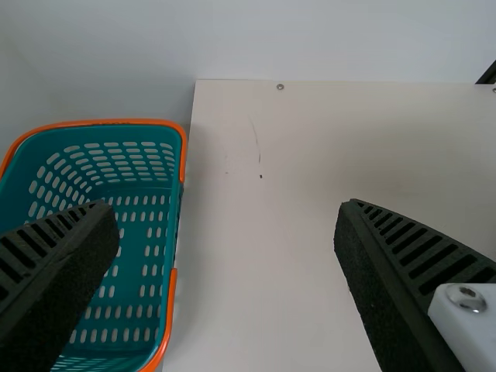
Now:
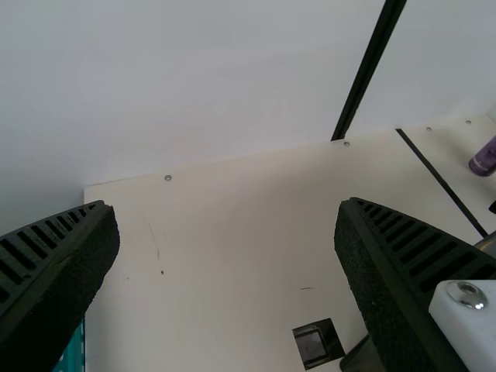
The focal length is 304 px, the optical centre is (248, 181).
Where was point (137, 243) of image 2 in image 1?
[240, 143]
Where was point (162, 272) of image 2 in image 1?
[260, 176]
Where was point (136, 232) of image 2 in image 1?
[240, 131]
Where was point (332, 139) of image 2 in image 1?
[478, 83]
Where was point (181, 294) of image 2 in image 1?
[278, 201]
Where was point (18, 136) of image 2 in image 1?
[151, 2]
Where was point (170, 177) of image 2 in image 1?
[281, 87]
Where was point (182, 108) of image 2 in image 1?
[322, 0]
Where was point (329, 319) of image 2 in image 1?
hidden
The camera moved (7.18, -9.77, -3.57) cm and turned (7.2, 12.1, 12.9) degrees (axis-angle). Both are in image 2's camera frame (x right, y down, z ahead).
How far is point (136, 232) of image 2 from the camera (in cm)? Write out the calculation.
Match in image 1: (240, 131)
Lens distortion: small
Without the rotation = (240, 131) rotated by (-7.2, -12.1, -12.9) degrees = (168, 179)
Disparity in y = 179 - 232 = -53 px
Pixels from centre = 179 - 181 = -2 px
Depth = (focal length * move down - pixels from centre * move ahead) / disparity = (304 * (-9.77) - (-2) * (-3.57)) / (-53) = (-2970.08 - 7.14) / (-53) = -2977.22 / (-53) = 56.2 cm
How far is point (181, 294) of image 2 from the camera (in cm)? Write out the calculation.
Match in image 1: (278, 201)
Lens distortion: small
Without the rotation = (278, 201) rotated by (-7.2, -12.1, -12.9) degrees = (222, 240)
Disparity in y = 240 - 294 = -54 px
Pixels from centre = 240 - 181 = 59 px
Depth = (focal length * move down - pixels from centre * move ahead) / disparity = (304 * (-9.77) - 59 * (-3.57)) / (-54) = (-2970.08 - (-210.63)) / (-54) = -2759.45 / (-54) = 51.1 cm
